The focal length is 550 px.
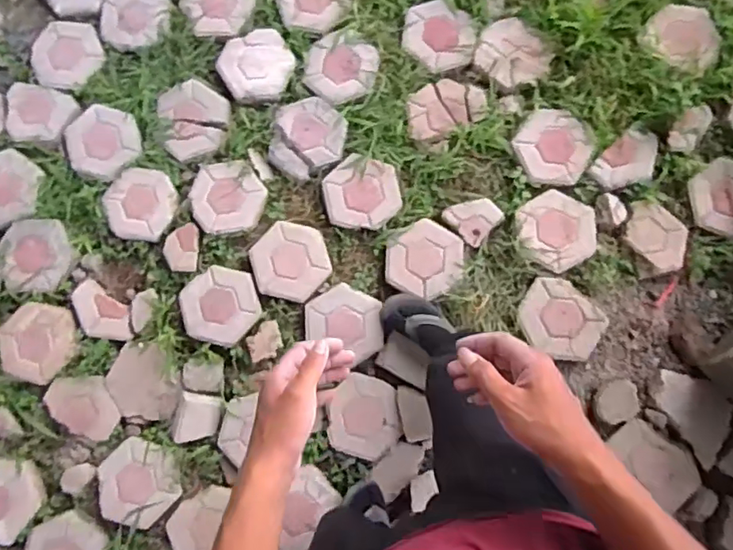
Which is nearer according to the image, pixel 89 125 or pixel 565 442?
pixel 565 442

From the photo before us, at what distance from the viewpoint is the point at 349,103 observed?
4.877 feet

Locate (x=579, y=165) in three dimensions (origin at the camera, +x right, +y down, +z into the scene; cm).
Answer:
(55.3, -29.1, 150.1)

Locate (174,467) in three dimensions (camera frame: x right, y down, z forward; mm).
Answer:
(-493, 488, 1390)

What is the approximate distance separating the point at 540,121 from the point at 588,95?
13.3cm

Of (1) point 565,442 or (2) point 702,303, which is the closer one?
(1) point 565,442

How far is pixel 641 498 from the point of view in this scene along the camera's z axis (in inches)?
17.06

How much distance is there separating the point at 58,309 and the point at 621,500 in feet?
4.639

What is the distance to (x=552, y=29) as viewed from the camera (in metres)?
1.487

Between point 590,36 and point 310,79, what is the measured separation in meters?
0.739

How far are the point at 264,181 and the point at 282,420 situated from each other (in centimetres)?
110.0

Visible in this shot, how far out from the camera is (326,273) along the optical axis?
4.809ft

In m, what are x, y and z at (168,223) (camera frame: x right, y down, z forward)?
(-0.545, -0.143, 1.469)

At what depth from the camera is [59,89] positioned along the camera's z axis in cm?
148.1

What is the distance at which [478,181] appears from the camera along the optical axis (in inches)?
59.30

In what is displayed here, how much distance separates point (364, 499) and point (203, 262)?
2.410ft

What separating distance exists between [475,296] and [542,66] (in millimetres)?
637

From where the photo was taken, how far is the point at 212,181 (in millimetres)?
1480

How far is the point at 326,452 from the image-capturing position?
4.685 feet

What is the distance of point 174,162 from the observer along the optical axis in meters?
1.486

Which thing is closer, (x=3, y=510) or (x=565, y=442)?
(x=565, y=442)
